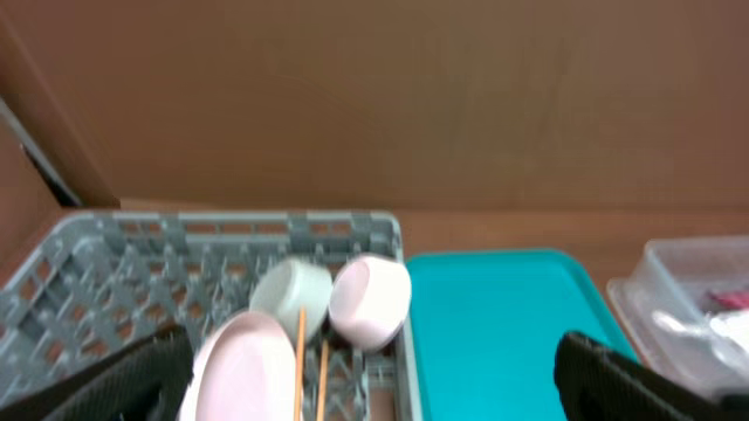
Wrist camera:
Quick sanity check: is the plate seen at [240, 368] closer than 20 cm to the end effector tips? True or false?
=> false
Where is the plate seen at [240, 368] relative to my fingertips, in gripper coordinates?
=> left by 12.7 cm, down by 21.8 cm, forward by 18.4 cm
